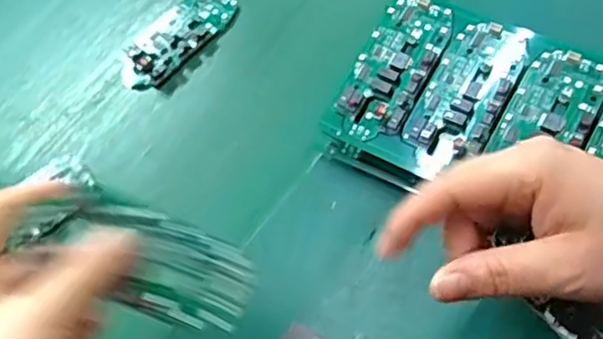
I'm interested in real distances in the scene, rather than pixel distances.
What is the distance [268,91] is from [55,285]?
0.820 ft

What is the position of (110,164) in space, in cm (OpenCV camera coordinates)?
(-12.8, -0.4, 46.6)

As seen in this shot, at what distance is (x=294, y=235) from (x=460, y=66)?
0.147 metres

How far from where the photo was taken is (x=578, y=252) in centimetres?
25.1

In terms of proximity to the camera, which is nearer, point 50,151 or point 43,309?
point 43,309

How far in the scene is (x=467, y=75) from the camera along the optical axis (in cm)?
37.9

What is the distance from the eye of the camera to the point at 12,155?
497mm

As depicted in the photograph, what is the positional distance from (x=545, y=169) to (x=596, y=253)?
0.038m

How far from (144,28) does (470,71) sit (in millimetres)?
262

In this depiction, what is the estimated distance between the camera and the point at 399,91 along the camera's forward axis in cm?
38.8

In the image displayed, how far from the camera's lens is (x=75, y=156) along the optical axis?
0.479 meters

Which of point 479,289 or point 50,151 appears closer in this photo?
point 479,289

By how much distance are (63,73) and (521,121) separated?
1.131ft

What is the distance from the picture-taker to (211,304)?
12.52 inches

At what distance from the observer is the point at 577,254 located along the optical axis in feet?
0.825

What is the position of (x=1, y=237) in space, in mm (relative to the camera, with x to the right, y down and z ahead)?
(-125, 28, 292)

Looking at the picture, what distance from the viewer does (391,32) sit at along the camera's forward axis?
407 mm

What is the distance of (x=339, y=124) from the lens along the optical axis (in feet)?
1.295

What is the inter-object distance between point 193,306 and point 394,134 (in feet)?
0.489

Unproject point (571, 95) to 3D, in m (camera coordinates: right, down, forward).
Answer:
(0.153, -0.042, 0.360)
